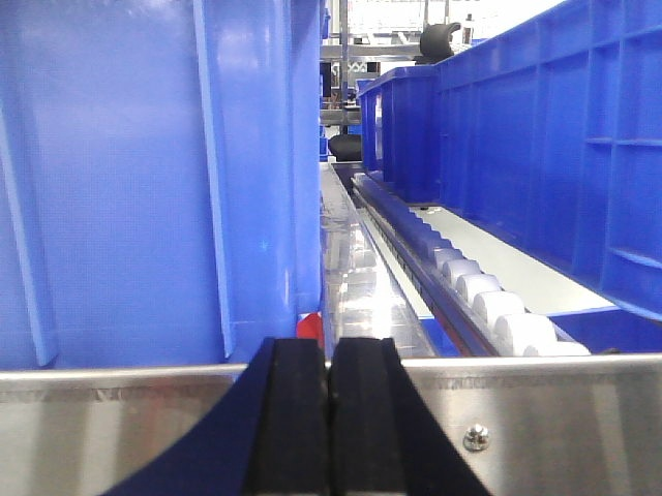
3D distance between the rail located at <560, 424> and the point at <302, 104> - 0.163 metres
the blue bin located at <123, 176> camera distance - 0.185 metres
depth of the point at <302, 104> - 0.217 metres
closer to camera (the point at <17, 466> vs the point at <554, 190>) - the point at <17, 466>
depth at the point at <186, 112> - 0.179 metres
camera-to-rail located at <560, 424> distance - 0.195 metres
